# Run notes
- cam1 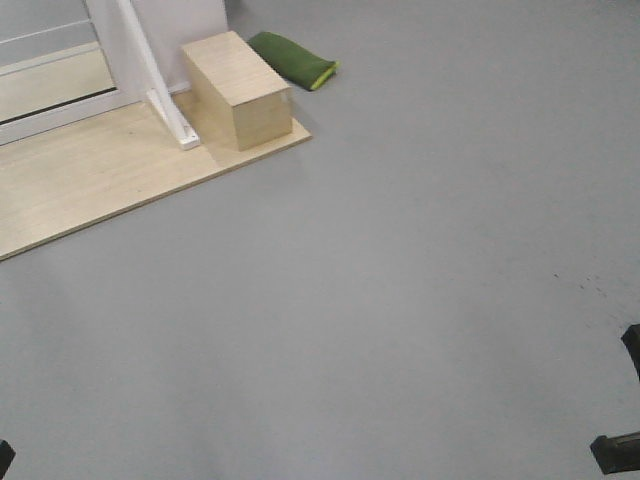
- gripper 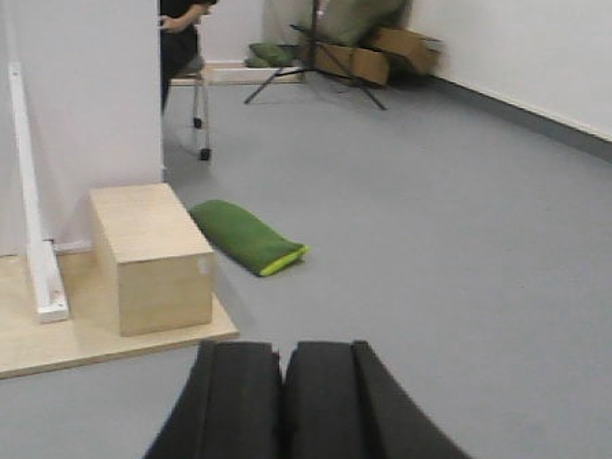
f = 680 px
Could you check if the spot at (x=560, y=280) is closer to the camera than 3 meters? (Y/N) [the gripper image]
Y
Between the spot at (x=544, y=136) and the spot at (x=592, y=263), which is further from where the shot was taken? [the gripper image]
Seen from the camera, of the spot at (x=592, y=263) and the spot at (x=544, y=136) the further one is the spot at (x=544, y=136).
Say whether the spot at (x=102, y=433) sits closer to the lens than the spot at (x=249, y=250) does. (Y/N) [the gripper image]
Y
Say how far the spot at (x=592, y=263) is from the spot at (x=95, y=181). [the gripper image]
A straight line from the spot at (x=592, y=263) to the spot at (x=95, y=181) would be 1.67 meters long.
